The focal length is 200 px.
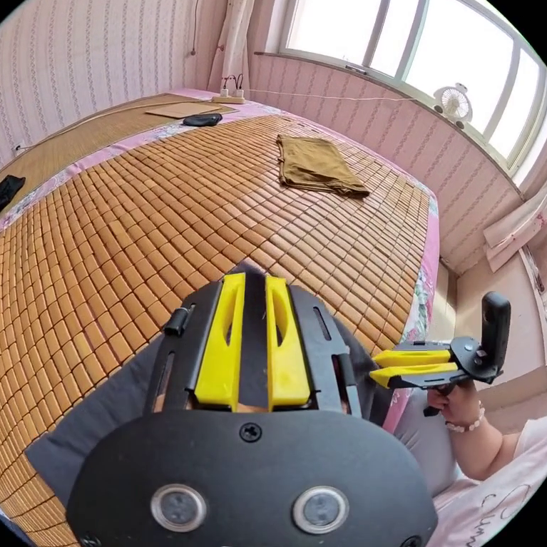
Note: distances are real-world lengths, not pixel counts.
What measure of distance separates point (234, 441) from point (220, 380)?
2.4cm

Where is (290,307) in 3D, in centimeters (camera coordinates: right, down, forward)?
(0.8, 1.6, 9.8)

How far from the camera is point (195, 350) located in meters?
0.071

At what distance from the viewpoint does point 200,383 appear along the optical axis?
6.1cm

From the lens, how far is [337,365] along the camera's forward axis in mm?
72

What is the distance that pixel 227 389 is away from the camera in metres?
0.060

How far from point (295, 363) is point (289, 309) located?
0.096 ft

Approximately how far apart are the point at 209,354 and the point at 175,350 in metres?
0.014

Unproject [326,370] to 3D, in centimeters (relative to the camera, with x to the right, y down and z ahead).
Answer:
(2.0, 3.6, 6.8)

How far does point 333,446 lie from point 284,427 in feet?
0.049

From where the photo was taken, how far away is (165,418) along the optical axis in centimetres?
4.4

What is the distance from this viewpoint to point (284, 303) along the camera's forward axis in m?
0.100

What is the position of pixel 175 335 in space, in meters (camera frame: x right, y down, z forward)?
(-0.042, 0.027, 0.077)

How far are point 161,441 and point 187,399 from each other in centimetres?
1.8

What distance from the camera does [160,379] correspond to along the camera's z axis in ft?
0.196

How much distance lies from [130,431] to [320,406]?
0.195ft

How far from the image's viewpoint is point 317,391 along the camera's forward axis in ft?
0.201

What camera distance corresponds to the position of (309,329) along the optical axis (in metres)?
0.085
